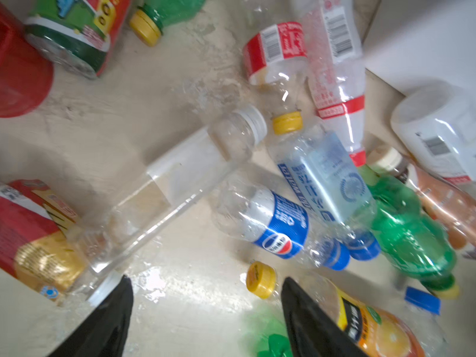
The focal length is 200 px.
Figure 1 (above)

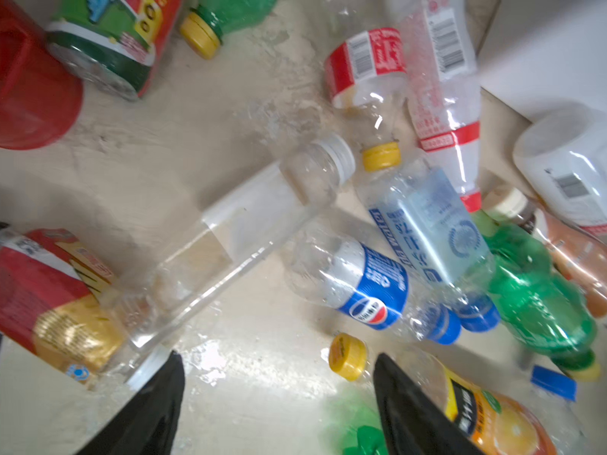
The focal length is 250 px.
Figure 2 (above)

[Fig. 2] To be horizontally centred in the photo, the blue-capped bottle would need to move left.
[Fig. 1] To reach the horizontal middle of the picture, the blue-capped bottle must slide left.
